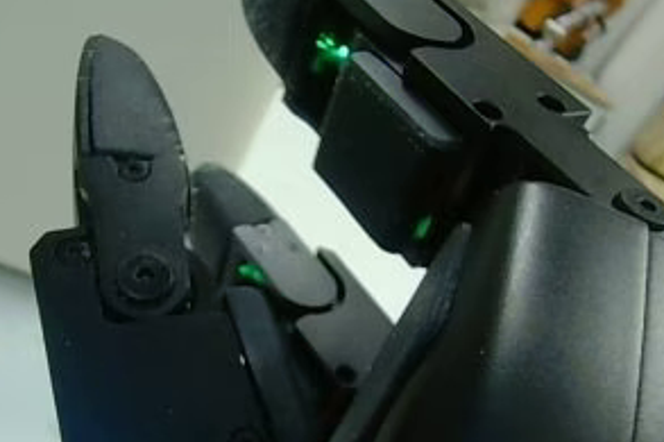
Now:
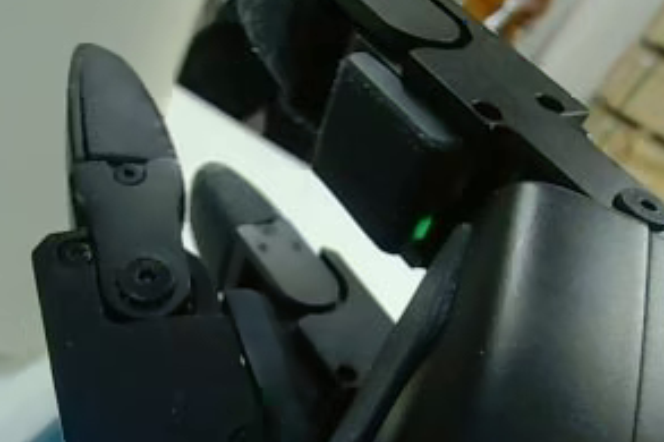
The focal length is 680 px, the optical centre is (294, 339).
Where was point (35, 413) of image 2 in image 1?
hidden
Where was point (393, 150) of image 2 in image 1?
on the gripper
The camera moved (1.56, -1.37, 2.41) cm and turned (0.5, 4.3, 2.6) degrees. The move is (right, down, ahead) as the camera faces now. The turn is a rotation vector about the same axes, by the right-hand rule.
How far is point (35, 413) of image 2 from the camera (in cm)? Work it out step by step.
Match in image 1: hidden, so can't triangulate
Depth by eye ~ 23.2 cm
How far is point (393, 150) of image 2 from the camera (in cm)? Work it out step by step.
Match in image 1: it moves with the camera, so can't triangulate
Depth by eye ~ 9.0 cm
